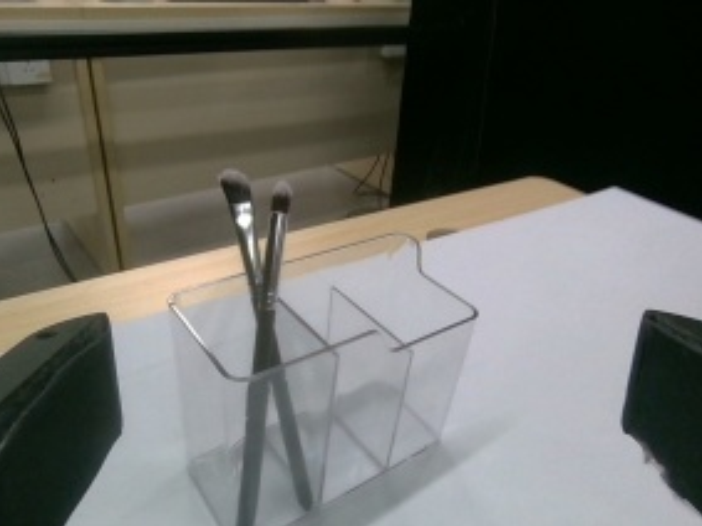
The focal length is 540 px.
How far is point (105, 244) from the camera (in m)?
1.50
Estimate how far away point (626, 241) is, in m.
0.52
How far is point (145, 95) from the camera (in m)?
1.36
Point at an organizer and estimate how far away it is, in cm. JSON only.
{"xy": [385, 380], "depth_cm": 22.7}
